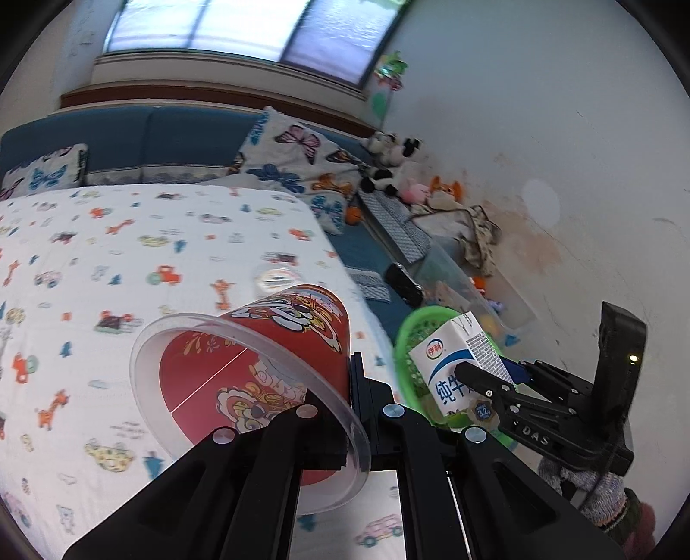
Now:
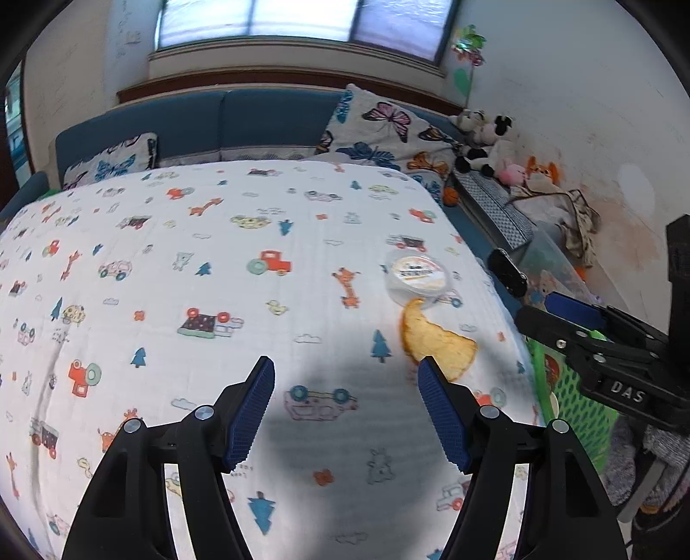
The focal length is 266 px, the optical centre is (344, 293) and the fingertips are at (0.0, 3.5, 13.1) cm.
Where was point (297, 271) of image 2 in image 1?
[185, 282]
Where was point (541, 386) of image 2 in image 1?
[401, 375]
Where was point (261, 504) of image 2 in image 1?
[154, 462]
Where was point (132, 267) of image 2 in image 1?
[61, 277]
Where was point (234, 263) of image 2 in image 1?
[138, 276]
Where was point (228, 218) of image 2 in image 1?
[136, 237]
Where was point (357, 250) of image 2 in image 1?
[236, 265]
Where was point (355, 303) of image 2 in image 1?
[227, 307]
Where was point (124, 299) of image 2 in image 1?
[55, 303]
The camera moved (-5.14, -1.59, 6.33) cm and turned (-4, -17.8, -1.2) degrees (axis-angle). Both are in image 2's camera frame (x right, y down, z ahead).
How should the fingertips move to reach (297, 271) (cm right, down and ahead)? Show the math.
In image 1: (185, 282)
Lens distortion: too large to triangulate
Depth by eye: about 26.3 cm
Right of the camera = (x - centre x) * depth / focal length = (297 - 344) * 26.3 / 266 = -4.6 cm
Down from the camera = (y - centre y) * depth / focal length = (271 - 293) * 26.3 / 266 = -2.2 cm
From the fingertips = (right, down, depth) - fingertips = (-4.6, -2.2, 26.3) - (0.0, 3.5, 13.1) = (-4.6, -5.7, 13.2) cm
If I closed now, would that point be between the fingertips? no
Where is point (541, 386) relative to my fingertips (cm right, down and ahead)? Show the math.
In image 1: (401, 375)
Lens distortion: too large to triangulate
Depth by eye: about 21.4 cm
Right of the camera: about 21.1 cm
Down from the camera: about 10.0 cm
From the fingertips = (right, down, depth) - fingertips = (21.1, 10.0, 21.4) - (0.0, 3.5, 13.1) = (21.1, 6.5, 8.3) cm
If I closed now, would that point be between the fingertips? no
